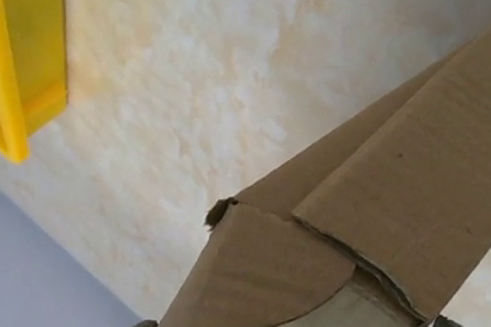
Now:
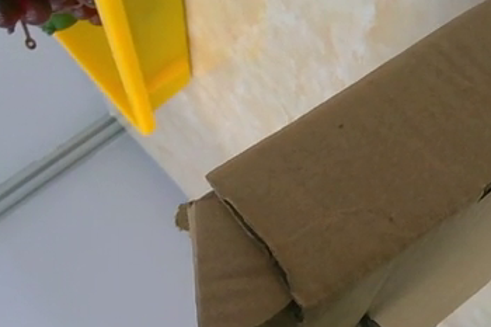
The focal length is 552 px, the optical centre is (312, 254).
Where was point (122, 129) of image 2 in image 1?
out of view
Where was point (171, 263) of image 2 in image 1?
[34, 308]
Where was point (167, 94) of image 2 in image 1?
[40, 122]
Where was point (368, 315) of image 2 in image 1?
moved
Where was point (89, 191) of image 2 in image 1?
out of view
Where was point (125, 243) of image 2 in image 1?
out of view
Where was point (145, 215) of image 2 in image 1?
[0, 258]
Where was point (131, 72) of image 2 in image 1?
[8, 94]
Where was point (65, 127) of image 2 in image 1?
out of view
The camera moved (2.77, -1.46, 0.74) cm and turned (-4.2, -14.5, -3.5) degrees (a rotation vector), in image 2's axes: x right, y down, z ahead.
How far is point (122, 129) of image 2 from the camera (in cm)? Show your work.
Same point in image 1: out of view, so can't triangulate
Depth by eye ≈ 91.6 cm
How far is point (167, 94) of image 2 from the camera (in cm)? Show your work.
Same point in image 1: (40, 122)
Lens distortion: small
Corrected for the turn = (40, 122) rotated by (4.2, 14.5, 3.5) degrees = (203, 80)
Shift in x = 203 - 167 = 36 px
Pixels from centre = 203 - 312 = -109 px
Depth = (focal length * move right - pixels from centre * move ahead) / shift = (552 * 2.77 - (-109) * 0.74) / 36 = (1529.04 - (-80.66)) / 36 = 1609.7 / 36 = 44.7 cm
